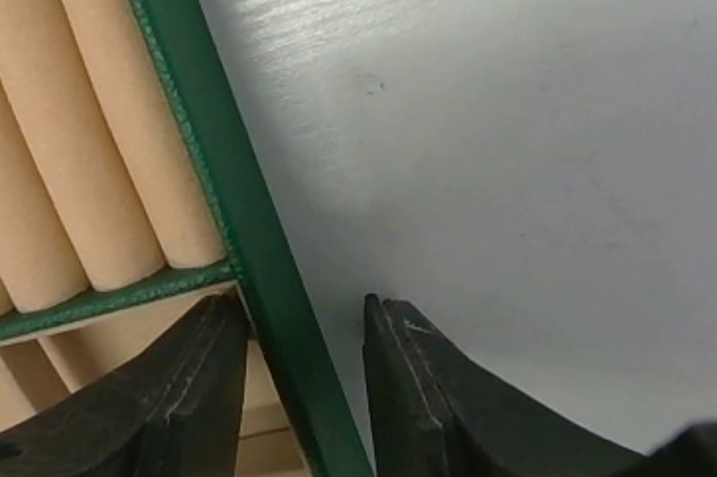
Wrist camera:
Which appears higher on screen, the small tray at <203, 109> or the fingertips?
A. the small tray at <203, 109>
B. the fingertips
A

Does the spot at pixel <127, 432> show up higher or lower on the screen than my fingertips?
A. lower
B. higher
A

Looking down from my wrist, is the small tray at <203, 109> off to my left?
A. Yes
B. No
A

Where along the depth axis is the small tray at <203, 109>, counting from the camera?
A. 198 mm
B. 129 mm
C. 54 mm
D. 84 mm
B

